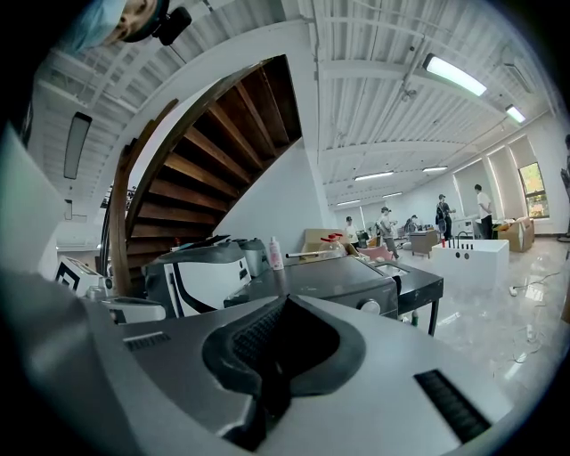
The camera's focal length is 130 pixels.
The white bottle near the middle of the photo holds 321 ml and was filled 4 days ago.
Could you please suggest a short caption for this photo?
Bright workspace with people and a staircase

what is distance of pixel (399, 280) to the camera
I need it in m.
0.83

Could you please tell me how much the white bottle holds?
The white bottle holds 321 ml.

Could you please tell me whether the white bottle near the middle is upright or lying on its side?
The white bottle is standing upright.

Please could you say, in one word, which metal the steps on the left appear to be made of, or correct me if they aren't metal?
Wood

